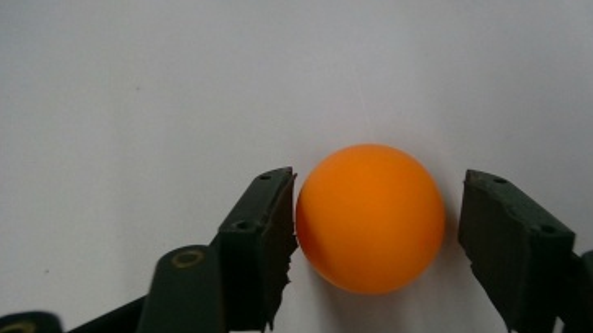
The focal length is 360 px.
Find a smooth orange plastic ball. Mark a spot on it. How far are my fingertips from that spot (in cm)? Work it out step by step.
Where the fingertips would meet: pixel (370, 188), depth ~ 11.2 cm
Smooth orange plastic ball: pixel (373, 170), depth ~ 8.1 cm
Forward = object depth - fingertip depth = 8.1 - 11.2 = -3.1 cm
Right of the fingertips ~ -0.2 cm
Down from the fingertips ~ -0.6 cm
Total distance = sqrt(forward**2 + right**2 + down**2) = sqrt((-3.1)**2 + (-0.2)**2 + (-0.6)**2) = 3.2 cm
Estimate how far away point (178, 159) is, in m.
0.130
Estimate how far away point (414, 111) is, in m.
0.127
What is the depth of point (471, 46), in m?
0.133
